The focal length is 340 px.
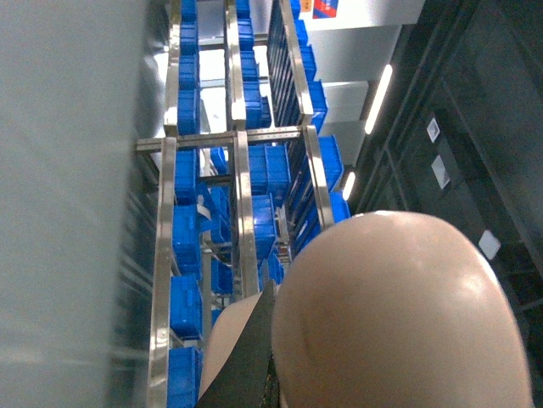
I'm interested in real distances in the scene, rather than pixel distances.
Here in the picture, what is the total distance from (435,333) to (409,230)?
0.077ft

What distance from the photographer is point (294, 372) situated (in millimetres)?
75

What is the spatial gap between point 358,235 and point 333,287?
0.015 m

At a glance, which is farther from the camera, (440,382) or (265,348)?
(265,348)

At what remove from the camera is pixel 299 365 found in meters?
0.075

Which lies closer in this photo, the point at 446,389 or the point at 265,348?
the point at 446,389

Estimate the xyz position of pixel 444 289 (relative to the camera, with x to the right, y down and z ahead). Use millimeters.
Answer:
(35, 16, 72)

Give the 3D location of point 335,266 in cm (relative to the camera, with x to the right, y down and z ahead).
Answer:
(1.3, 1.2, 7.7)

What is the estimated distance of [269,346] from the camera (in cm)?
8.6

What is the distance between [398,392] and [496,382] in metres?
0.020

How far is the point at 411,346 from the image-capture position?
0.220 ft

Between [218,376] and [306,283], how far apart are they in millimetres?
29

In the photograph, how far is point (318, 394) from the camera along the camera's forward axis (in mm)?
72

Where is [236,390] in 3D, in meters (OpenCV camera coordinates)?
(-0.009, 0.039, 0.074)

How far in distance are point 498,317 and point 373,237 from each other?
3.0cm

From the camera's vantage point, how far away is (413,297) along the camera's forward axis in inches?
2.80

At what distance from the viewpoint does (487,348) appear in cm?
6.8

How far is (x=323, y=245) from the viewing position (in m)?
0.083

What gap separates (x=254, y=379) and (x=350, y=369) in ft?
0.073

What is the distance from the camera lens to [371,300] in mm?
72
